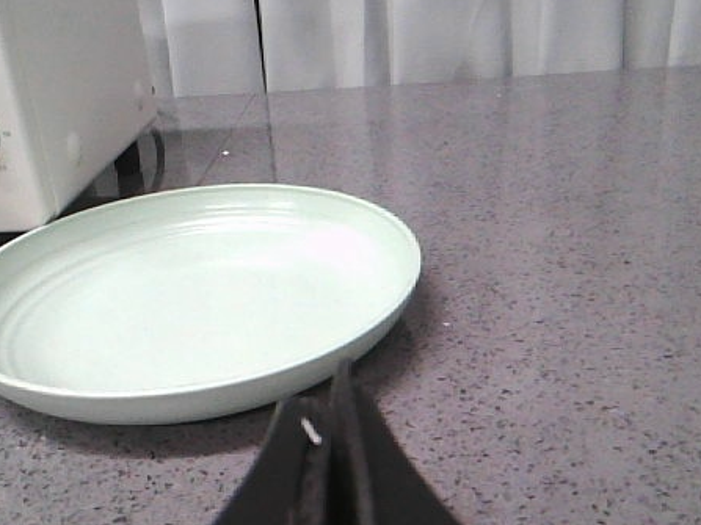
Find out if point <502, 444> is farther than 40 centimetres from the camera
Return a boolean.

False

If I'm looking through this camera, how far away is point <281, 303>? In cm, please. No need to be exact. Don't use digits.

Thirty-five centimetres

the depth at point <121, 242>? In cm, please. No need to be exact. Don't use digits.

Forty centimetres

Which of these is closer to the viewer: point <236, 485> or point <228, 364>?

Point <236, 485>

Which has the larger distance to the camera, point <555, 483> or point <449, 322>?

Point <449, 322>

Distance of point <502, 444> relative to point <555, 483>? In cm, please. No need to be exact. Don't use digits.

Two centimetres

